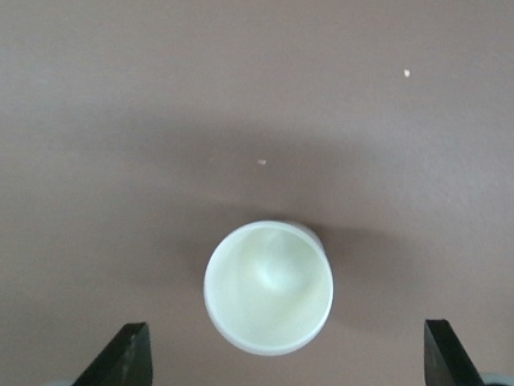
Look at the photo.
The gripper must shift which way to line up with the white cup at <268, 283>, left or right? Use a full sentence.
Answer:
Compared with the jaws, the white cup at <268, 283> is off to the left.
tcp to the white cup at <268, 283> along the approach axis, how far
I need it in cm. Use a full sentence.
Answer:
For the fingertips to be even with the white cup at <268, 283>, the arm must advance 17.8 cm.
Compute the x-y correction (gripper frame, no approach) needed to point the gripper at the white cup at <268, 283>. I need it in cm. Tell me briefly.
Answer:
The gripper should go 2.4 cm left and 5.4 cm down.
